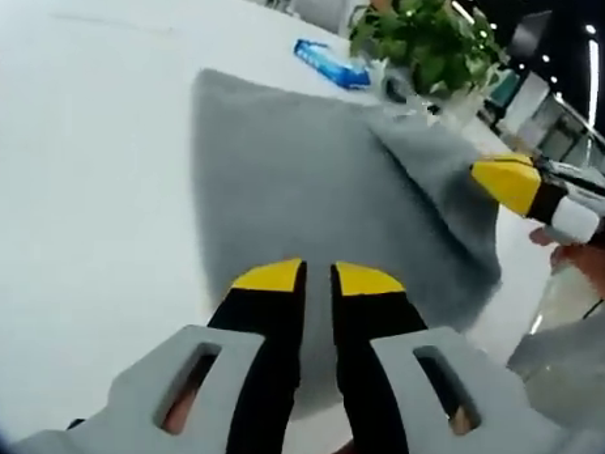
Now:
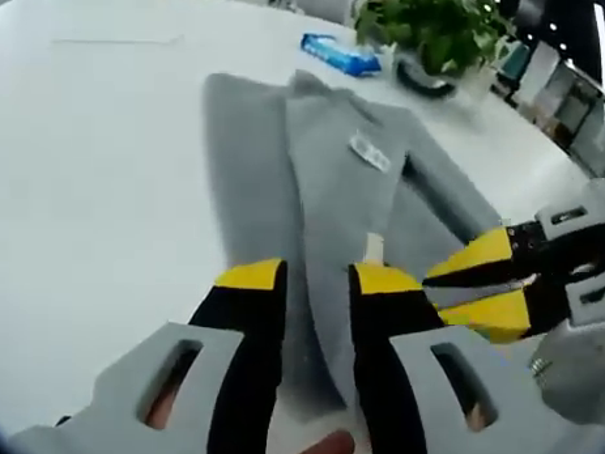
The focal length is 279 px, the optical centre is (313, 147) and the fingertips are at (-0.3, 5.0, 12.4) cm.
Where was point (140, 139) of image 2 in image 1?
[127, 126]
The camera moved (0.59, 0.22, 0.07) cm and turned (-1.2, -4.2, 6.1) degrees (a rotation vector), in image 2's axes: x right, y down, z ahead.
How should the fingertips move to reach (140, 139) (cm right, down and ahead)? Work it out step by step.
In image 1: (127, 126)
Lens distortion: too large to triangulate
Estimated depth ~ 20.8 cm
Right of the camera ~ -15.0 cm
Down from the camera ~ -0.7 cm
Offset = (right, down, depth) - fingertips = (-15.0, -0.7, 20.8) - (-0.3, 5.0, 12.4) = (-14.7, -5.7, 8.4) cm
Between the fingers? no
